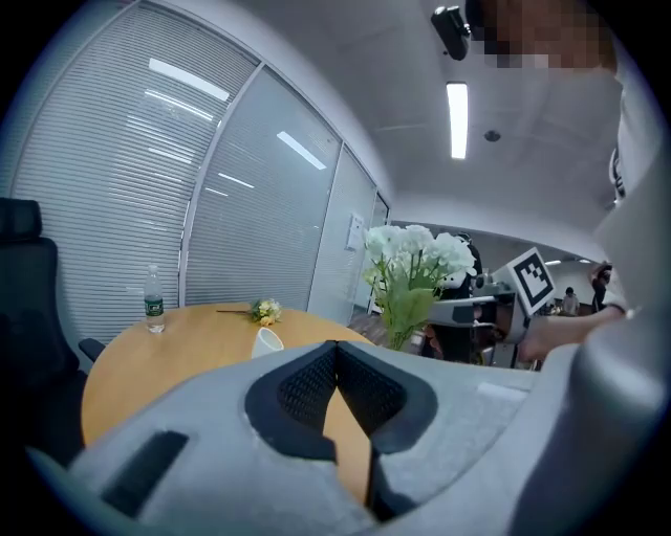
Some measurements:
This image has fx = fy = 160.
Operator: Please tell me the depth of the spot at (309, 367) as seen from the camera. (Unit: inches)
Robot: 3.1 in
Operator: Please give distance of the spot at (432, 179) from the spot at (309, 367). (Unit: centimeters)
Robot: 408.8 cm
